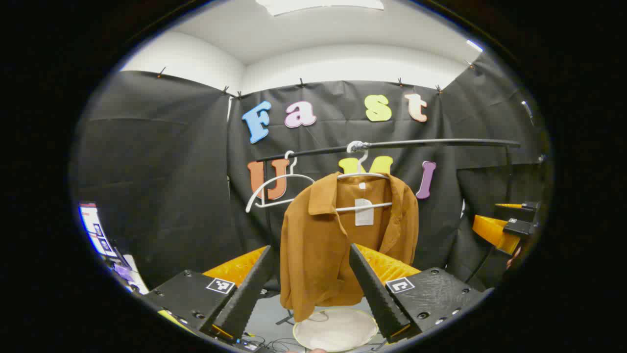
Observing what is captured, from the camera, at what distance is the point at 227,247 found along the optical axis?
0.964 metres

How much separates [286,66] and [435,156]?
1544 mm

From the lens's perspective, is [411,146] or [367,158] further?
[367,158]

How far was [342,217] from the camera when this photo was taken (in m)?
0.382

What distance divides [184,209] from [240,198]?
1.462 feet

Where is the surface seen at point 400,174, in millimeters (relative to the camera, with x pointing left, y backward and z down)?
(-498, -790, -28)

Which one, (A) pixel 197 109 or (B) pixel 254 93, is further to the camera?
(B) pixel 254 93

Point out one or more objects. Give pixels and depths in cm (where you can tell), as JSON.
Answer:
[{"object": "brown shirt", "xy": [323, 235], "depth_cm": 34.7}, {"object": "black rail", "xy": [431, 142], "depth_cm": 25.4}, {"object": "round white laundry hamper", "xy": [338, 329]}, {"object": "white hanger", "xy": [359, 168]}]

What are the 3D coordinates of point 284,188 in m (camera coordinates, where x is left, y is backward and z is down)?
(0.177, -0.979, 0.068)

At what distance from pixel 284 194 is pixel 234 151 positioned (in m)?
0.573

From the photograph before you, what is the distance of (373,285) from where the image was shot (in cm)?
7.1

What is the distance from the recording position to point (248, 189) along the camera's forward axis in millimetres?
1083

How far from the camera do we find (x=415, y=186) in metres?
0.761

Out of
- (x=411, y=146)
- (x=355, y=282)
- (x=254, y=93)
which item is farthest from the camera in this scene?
(x=254, y=93)

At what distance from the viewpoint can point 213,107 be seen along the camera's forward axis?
3.255ft

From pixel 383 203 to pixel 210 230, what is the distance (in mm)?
1112

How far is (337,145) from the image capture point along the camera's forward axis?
895 millimetres

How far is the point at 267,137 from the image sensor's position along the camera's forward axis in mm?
1065
